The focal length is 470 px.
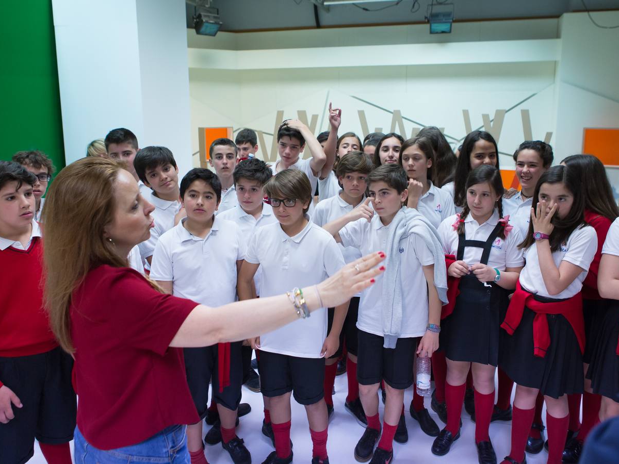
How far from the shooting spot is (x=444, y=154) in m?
3.40

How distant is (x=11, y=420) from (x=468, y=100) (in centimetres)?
714

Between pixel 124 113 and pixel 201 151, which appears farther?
pixel 201 151

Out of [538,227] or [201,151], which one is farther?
[201,151]

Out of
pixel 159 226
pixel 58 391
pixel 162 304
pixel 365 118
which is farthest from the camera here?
pixel 365 118

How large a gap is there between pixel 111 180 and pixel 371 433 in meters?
2.08

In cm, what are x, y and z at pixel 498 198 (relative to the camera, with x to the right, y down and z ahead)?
(102, -18, 250)

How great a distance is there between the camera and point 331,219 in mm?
3003

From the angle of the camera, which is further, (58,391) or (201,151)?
(201,151)

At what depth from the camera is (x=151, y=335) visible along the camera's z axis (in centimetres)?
114

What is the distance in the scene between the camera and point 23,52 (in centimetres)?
429

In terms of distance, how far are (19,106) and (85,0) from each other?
1.14m

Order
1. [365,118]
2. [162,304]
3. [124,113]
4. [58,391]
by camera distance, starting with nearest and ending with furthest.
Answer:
[162,304], [58,391], [124,113], [365,118]

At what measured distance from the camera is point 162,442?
4.24ft

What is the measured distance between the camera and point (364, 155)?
2926 mm

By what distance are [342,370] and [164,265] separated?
179 cm

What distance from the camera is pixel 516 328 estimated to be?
2.30 m

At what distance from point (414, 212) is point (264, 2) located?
7.15 m

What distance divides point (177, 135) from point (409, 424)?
11.5ft

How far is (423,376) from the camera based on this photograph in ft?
7.81

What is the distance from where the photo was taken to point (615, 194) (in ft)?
21.6

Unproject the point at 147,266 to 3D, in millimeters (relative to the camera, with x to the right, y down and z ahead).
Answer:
(-1059, 228, 3104)

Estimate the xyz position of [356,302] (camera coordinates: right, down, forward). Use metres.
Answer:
(0.29, 0.43, 2.83)
